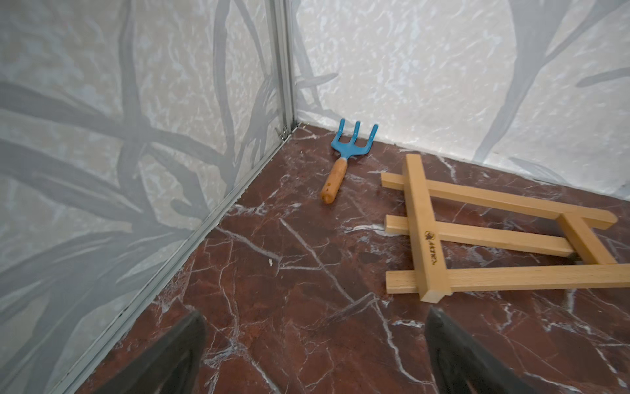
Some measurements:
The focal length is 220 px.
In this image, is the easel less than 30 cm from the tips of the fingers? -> Yep.
